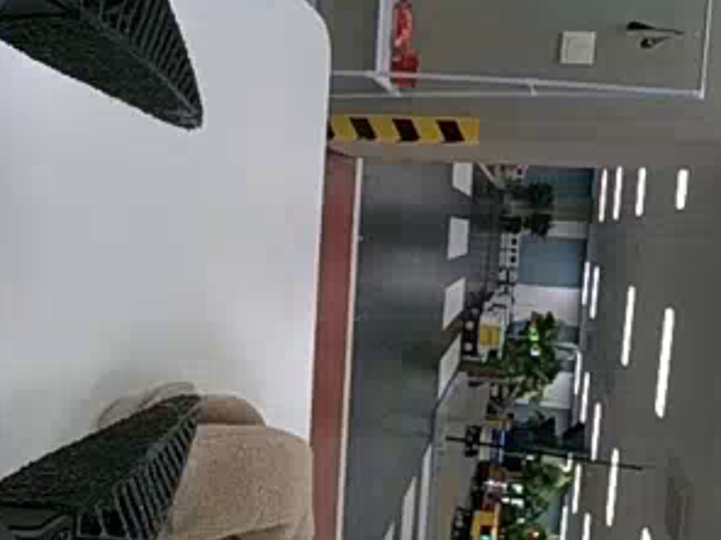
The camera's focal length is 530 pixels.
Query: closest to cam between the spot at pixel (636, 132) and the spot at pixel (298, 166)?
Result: spot at pixel (298, 166)
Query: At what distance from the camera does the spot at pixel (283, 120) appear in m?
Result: 0.53
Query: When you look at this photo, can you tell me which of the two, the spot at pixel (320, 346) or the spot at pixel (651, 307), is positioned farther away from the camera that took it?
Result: spot at pixel (651, 307)
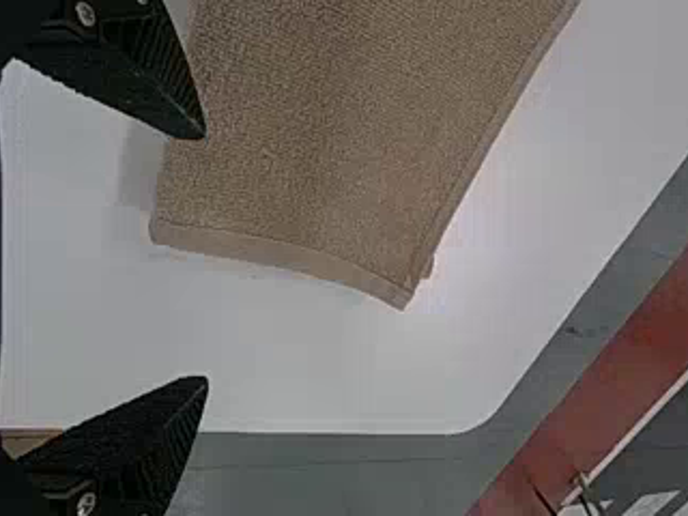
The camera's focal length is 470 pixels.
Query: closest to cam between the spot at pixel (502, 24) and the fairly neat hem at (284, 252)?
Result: spot at pixel (502, 24)
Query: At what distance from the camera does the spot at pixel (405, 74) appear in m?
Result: 0.23
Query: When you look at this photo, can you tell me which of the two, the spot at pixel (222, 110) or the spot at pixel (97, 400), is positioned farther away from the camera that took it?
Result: spot at pixel (97, 400)
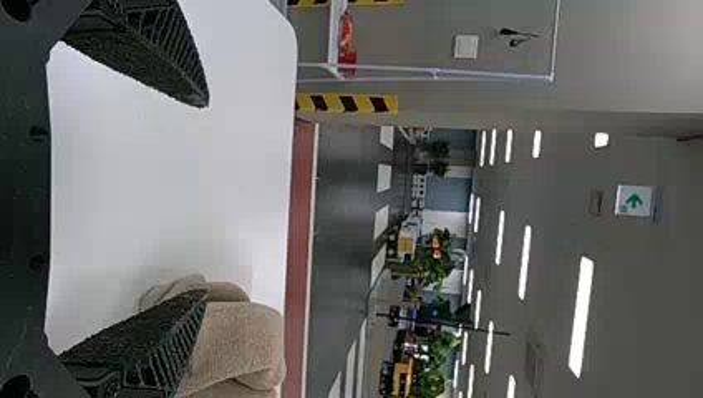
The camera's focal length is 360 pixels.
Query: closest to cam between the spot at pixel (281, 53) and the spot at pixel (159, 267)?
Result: spot at pixel (159, 267)
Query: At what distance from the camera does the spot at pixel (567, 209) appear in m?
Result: 4.41
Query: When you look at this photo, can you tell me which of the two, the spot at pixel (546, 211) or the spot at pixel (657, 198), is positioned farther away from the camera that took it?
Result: spot at pixel (546, 211)
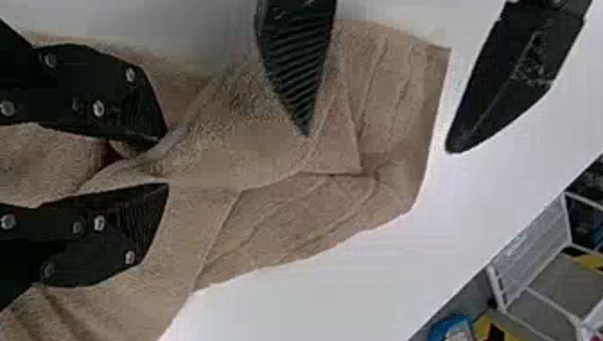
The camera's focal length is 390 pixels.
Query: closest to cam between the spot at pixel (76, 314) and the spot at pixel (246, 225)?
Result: spot at pixel (76, 314)
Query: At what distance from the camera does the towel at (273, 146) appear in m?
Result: 0.24
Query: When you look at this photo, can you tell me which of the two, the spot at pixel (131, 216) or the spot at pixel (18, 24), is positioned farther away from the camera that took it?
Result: spot at pixel (18, 24)
